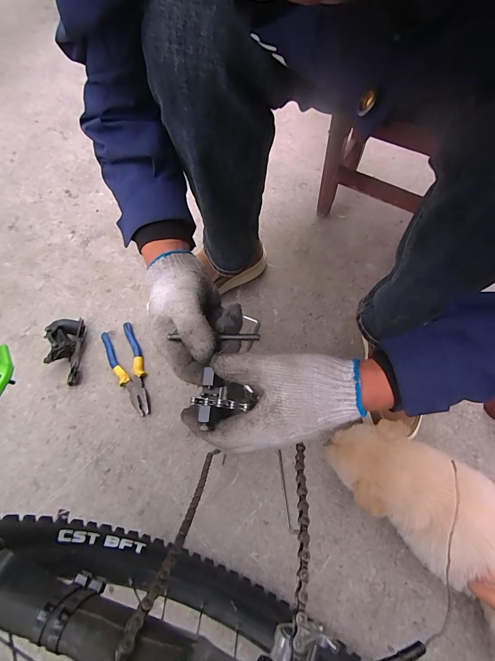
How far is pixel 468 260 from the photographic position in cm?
29.3

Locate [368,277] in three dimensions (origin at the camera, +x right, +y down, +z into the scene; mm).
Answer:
(262, -117, 697)

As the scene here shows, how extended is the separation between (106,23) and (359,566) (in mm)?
714

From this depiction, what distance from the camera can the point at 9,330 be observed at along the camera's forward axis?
2.267 ft

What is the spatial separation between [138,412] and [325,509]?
36.7cm

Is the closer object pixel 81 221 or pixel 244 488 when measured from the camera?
pixel 244 488

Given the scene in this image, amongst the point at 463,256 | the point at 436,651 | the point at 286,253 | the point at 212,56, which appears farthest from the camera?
the point at 286,253

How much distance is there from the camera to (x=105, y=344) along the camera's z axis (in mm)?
659

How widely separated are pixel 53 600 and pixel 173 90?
1.292 feet

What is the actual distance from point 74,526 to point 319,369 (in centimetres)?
38.7

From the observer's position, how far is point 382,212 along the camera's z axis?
761mm

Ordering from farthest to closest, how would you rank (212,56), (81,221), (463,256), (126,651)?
(81,221)
(463,256)
(212,56)
(126,651)

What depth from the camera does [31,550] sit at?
35.9 cm

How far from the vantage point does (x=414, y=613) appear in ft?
1.53

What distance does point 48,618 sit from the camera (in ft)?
0.66

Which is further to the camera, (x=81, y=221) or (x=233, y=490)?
(x=81, y=221)

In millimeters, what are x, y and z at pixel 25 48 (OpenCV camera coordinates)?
(-770, -978, 1094)

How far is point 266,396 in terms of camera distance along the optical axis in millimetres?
294

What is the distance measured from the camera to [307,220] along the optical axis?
754 mm

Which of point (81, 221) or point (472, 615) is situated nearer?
point (472, 615)

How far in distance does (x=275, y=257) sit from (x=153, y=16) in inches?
20.10

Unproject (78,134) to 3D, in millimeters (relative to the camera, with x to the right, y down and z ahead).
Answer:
(-496, -575, 931)

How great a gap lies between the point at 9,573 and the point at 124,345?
0.48 metres
